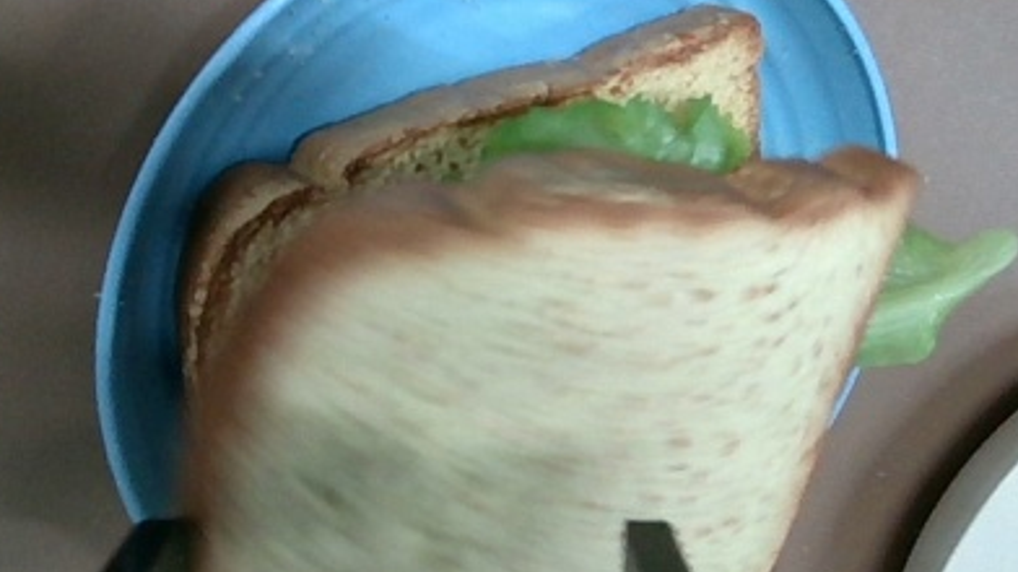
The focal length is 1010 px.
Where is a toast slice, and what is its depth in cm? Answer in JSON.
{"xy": [531, 357], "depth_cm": 15.5}
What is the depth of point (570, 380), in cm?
15.9
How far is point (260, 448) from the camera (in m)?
0.15
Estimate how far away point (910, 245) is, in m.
0.27
